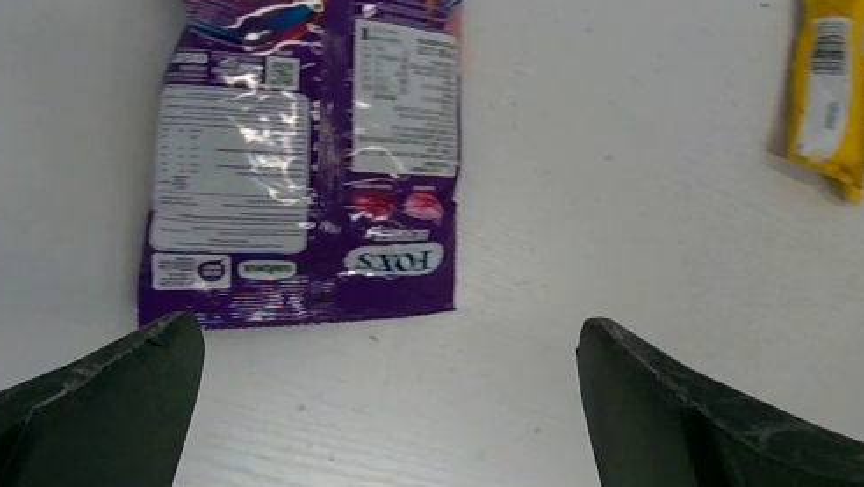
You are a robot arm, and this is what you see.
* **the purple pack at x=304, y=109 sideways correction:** Left: 3.7 cm.
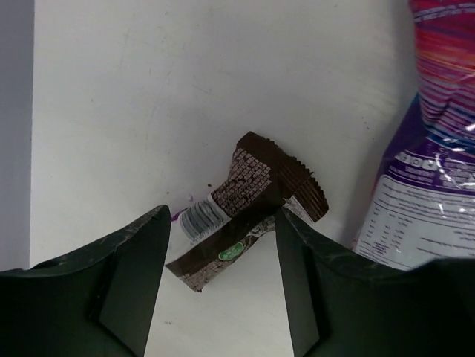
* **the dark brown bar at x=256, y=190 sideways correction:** Right: 1.8 cm.
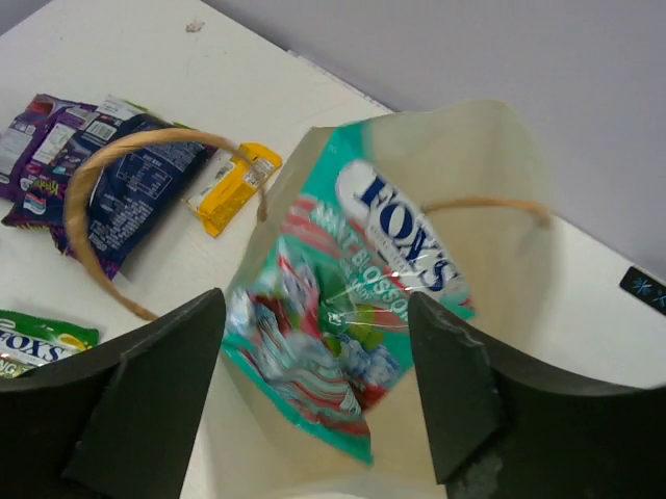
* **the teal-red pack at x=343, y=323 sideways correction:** Right: 1.2 cm.
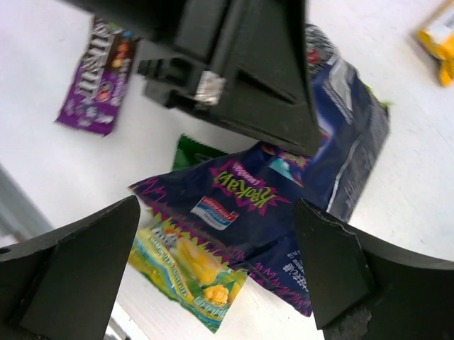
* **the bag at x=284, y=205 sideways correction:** Right: 4.1 cm.
